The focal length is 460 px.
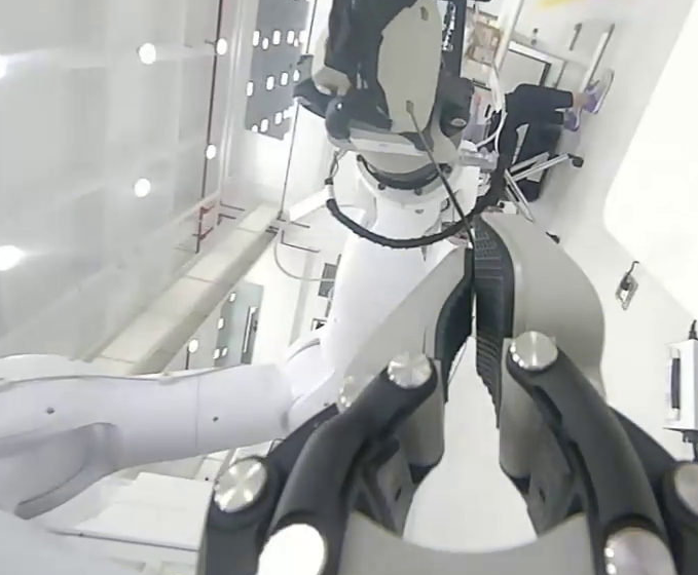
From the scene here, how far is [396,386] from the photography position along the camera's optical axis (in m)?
0.084

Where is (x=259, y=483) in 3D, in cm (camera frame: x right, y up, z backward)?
(-1.2, -3.0, -8.1)

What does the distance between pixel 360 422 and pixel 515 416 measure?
0.089 ft

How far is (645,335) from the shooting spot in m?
1.436

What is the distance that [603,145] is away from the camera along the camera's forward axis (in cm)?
205.7

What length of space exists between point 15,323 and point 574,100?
5.827m

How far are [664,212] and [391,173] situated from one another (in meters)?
0.365

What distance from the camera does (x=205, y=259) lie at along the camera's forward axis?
778.0cm

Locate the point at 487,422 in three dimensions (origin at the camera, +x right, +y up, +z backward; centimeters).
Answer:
(89.3, -85.3, -287.4)

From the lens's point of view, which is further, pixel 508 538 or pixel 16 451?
pixel 508 538

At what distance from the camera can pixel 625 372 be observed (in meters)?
1.514

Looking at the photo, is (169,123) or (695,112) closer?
(695,112)

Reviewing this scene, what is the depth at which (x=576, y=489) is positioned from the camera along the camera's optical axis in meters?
0.065

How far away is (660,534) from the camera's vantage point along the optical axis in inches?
2.17

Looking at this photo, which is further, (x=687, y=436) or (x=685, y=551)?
(x=687, y=436)

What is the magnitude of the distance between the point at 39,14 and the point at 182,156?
2578 millimetres

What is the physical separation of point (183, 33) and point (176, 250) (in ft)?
10.044

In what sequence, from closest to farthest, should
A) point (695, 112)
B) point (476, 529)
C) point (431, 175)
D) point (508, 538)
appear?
point (431, 175)
point (695, 112)
point (508, 538)
point (476, 529)

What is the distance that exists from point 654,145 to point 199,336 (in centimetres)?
775.9

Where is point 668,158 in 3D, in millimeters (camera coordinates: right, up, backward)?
(378, 153, -457)

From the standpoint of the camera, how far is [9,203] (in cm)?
532.4

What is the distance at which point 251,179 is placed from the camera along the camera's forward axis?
8021 mm

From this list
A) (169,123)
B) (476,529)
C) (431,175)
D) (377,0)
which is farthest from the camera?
(169,123)
